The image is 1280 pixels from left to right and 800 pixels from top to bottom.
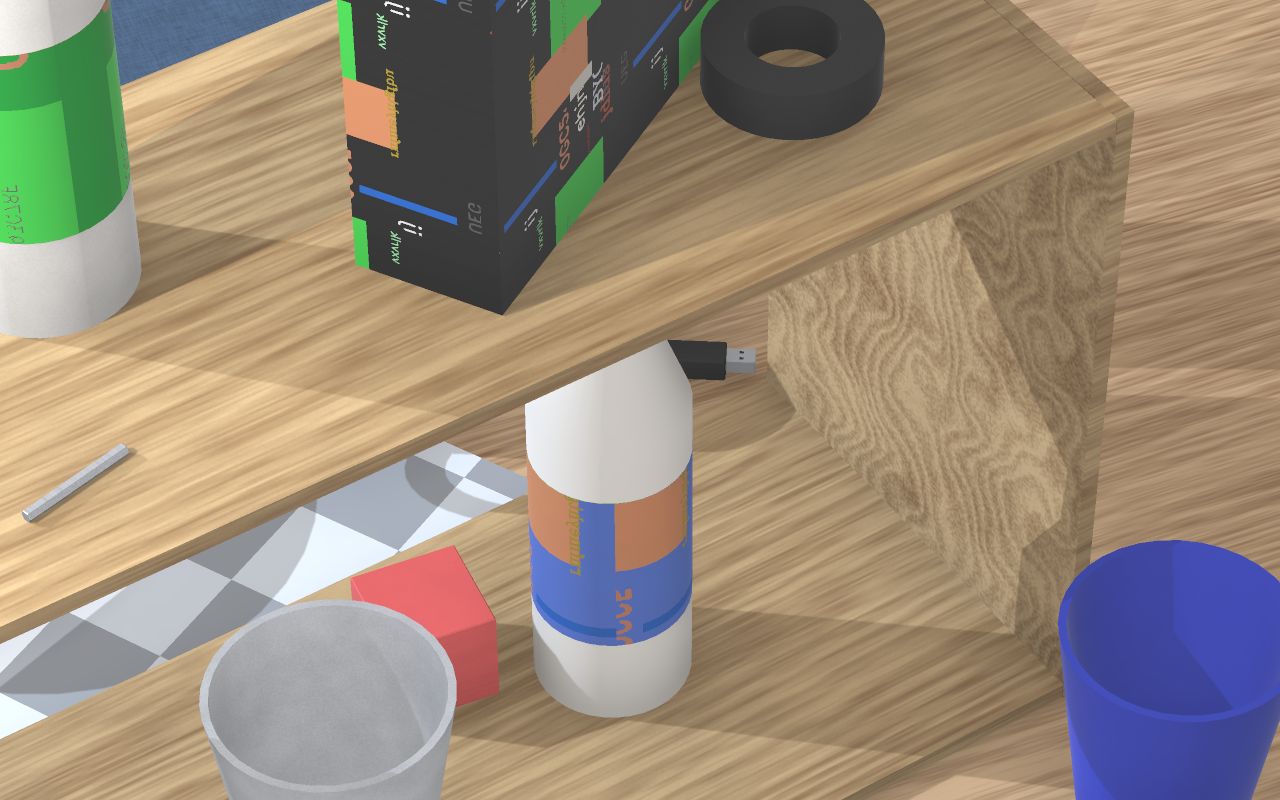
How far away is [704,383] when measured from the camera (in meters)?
1.738

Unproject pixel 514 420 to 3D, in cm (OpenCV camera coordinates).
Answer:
(-5.1, 0.8, 172.3)

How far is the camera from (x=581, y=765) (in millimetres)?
1582

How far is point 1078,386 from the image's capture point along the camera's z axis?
1.506 meters

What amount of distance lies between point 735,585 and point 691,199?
0.971ft

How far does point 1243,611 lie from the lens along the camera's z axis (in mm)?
1538

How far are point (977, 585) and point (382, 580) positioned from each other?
0.755 ft

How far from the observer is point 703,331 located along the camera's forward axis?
5.773ft

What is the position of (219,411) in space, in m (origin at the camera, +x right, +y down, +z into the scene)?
(-0.130, 0.004, 1.316)

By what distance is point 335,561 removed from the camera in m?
1.666

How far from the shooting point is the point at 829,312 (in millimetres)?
1653

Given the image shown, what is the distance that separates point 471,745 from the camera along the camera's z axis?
62.56 inches

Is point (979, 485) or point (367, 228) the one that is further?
point (979, 485)

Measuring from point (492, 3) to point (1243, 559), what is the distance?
0.414 m

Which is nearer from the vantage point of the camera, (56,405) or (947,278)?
(56,405)

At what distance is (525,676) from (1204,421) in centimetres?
30.6

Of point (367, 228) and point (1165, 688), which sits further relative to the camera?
point (1165, 688)

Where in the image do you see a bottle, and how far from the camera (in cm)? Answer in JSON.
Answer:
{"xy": [613, 535], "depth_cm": 152.9}
